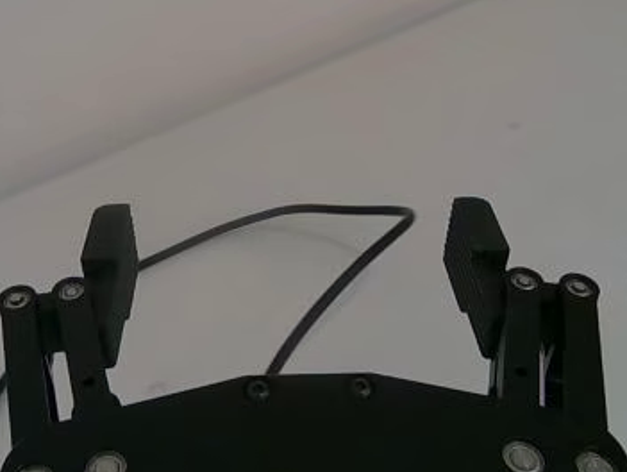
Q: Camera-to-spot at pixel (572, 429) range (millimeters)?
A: Measured from the camera, the spot at pixel (572, 429) is 110 mm away.
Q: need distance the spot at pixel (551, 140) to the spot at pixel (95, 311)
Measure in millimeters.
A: The spot at pixel (551, 140) and the spot at pixel (95, 311) sit about 343 mm from each other.
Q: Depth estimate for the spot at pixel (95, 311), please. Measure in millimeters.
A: Relative to the camera, the spot at pixel (95, 311) sits at a depth of 143 mm.
